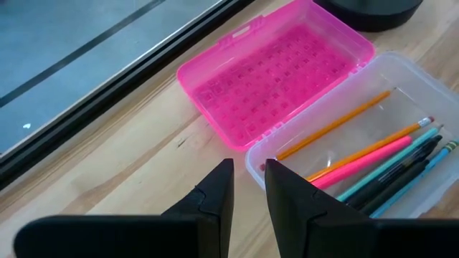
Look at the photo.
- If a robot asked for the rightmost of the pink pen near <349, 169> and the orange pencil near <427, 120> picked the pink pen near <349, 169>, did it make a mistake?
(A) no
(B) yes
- B
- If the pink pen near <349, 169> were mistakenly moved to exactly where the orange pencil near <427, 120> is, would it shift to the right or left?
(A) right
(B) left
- A
